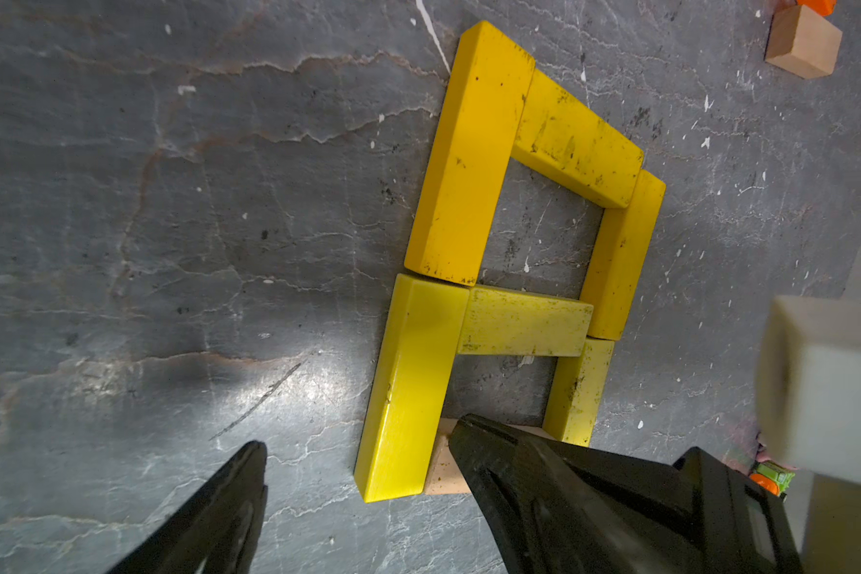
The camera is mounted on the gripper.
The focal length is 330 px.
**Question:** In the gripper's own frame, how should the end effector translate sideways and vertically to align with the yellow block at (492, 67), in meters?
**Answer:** Right: 0.038 meters and up: 0.099 meters

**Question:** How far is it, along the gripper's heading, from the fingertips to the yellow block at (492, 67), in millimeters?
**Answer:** 81 millimeters

